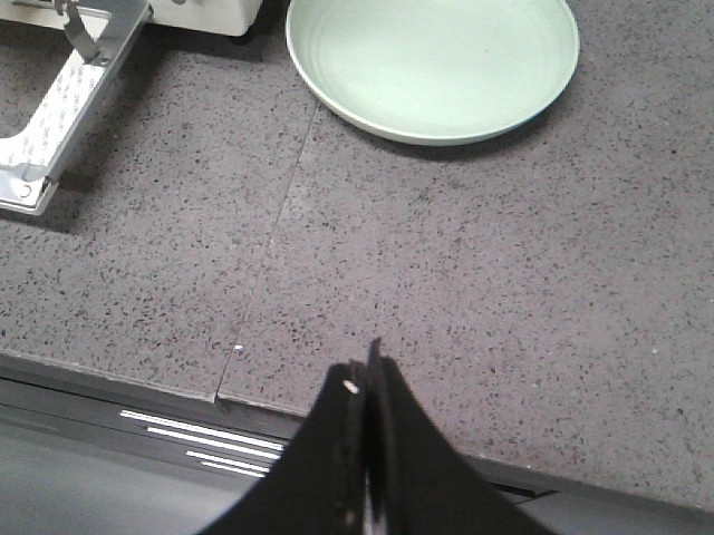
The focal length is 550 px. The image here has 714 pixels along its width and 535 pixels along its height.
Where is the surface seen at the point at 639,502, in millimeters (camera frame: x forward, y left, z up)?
(267, -138, -120)

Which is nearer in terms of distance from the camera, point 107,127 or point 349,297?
point 349,297

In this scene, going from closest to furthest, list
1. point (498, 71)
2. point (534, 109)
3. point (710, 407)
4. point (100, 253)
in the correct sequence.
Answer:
1. point (710, 407)
2. point (100, 253)
3. point (534, 109)
4. point (498, 71)

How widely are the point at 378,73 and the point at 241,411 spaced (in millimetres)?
244

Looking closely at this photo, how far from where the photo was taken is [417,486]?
70 millimetres

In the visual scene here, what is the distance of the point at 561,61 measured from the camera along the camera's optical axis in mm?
370

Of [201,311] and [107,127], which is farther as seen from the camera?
[107,127]

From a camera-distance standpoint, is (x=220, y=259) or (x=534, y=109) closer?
(x=220, y=259)

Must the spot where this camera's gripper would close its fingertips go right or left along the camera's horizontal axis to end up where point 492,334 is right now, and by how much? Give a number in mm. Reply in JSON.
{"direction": "right", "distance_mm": 72}

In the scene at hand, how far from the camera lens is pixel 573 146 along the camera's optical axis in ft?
1.186

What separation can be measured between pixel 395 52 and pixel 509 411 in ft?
0.845

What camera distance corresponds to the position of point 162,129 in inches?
14.26

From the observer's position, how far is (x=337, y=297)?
307 mm

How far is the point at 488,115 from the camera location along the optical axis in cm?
36.3

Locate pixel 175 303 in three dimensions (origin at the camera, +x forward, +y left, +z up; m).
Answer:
(0.303, 0.098, -0.027)

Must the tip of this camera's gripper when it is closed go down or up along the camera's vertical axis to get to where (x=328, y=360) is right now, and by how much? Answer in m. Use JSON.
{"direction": "down", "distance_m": 0.024}

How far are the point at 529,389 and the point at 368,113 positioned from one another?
198 millimetres

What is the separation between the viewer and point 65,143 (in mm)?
309

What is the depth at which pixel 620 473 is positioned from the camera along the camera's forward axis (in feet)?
0.869

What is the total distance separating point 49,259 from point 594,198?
32.4cm

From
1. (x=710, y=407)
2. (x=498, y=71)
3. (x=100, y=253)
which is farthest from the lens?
(x=498, y=71)

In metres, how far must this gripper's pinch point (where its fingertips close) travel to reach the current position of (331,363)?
0.175

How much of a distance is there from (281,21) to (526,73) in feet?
0.599

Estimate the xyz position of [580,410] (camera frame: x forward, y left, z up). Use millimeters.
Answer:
(279, -115, -79)

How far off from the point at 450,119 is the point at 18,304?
279 millimetres

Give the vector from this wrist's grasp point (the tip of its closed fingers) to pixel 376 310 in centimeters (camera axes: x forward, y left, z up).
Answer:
(18.7, -1.0, 0.1)

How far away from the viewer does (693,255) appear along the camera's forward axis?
0.323m
